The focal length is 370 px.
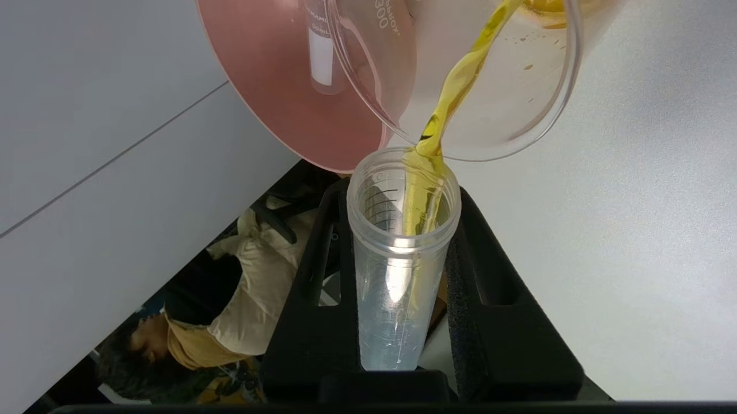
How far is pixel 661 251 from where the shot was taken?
233mm

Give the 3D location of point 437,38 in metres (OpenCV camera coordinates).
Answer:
(0.046, -0.106, 0.235)

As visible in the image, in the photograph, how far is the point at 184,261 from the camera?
687 millimetres

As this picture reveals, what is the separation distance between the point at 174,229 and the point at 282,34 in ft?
1.356

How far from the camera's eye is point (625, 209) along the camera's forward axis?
0.229 m

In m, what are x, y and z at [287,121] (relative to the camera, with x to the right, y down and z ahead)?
(-0.060, -0.064, 0.287)

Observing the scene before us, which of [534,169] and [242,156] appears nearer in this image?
[534,169]

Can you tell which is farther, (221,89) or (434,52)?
(221,89)

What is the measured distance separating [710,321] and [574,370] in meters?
0.268

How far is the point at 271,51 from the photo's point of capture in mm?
276

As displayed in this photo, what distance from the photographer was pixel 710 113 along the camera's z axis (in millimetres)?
167

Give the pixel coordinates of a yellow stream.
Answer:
[454,86]

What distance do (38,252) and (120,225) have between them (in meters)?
0.087

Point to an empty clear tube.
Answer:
(321, 57)

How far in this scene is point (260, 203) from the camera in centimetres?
103.1

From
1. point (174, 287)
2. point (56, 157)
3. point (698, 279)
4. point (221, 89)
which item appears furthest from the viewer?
point (174, 287)

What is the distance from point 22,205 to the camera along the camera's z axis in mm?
310

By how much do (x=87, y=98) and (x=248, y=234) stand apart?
2.773ft

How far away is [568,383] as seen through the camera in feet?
0.208

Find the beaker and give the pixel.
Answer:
[519,86]
